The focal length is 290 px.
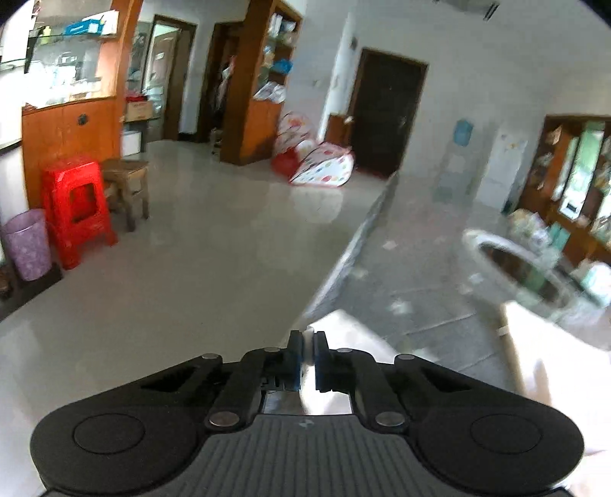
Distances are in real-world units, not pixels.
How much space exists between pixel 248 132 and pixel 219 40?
6.470 ft

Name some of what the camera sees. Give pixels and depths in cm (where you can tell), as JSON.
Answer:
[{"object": "round dark inset", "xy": [523, 268], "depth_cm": 47.6}, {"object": "red stool", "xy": [76, 210], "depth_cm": 107.3}, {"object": "lilac bin", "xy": [27, 245]}, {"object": "white garment", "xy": [344, 333], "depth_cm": 20.7}, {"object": "grey star-patterned table", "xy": [432, 302], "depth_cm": 29.0}]

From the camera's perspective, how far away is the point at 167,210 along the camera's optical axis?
187.8 centimetres

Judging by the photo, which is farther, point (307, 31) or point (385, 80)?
point (385, 80)

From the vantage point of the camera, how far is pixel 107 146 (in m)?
1.359

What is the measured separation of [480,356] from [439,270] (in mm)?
158

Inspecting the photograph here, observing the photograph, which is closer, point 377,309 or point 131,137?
point 377,309

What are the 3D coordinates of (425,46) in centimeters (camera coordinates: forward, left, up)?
(303.4, -178.6, 335.8)

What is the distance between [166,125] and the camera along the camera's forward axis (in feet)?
12.137

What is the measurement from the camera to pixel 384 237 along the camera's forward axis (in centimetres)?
41.7

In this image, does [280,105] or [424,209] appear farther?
[280,105]

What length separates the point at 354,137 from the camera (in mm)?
4171

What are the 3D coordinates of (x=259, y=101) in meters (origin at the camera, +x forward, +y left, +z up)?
(2.910, 0.568, 1.976)

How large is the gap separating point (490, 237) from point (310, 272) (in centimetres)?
109.6

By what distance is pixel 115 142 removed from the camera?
1409 mm

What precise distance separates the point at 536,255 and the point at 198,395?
841 millimetres

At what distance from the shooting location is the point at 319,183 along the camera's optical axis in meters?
2.905

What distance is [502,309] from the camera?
28.4cm
